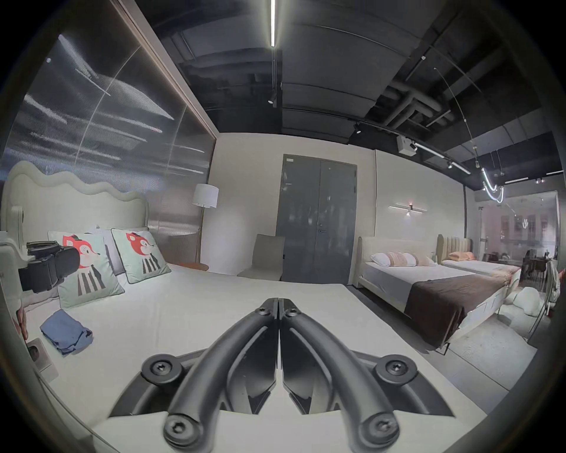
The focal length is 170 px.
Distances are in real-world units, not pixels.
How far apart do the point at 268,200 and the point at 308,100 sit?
5.842ft

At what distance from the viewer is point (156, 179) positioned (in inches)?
60.09

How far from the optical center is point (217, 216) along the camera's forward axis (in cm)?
285.7

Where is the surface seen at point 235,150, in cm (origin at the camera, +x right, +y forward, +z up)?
(-92.4, 293.0, 148.7)

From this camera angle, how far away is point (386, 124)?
268.8 cm

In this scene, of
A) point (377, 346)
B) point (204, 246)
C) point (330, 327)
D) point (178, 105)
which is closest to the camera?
point (377, 346)

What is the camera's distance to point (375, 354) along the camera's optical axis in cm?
44.7

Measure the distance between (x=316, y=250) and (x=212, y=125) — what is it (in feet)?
9.891

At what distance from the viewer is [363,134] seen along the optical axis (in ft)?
9.864

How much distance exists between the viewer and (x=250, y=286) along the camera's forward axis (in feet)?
3.783

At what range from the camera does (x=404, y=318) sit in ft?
4.890

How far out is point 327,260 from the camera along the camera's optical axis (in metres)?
2.953

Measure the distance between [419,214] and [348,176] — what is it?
1.933 m

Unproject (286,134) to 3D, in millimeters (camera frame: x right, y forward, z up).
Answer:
(60, 2956, 1819)

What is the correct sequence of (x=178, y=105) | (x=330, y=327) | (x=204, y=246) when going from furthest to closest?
(x=204, y=246)
(x=178, y=105)
(x=330, y=327)

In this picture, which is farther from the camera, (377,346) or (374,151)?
(374,151)

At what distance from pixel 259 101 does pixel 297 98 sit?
152.6 cm

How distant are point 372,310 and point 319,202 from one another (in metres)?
1.976

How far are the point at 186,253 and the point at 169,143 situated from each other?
5.465 feet

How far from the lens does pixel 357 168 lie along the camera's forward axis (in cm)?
298.8

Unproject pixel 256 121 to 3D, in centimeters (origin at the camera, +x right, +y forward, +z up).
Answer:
(-53.7, 295.0, 214.3)

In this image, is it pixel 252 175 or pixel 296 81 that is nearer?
pixel 296 81

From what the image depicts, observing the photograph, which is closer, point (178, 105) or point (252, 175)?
point (178, 105)
